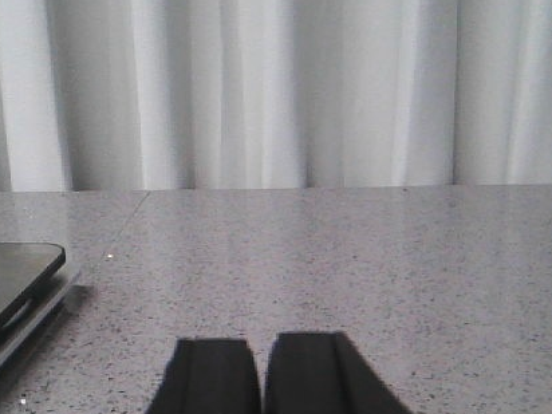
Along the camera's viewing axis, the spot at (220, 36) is 71 cm out.
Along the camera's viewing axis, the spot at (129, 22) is 71 cm out.
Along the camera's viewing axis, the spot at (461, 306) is 44 cm out.
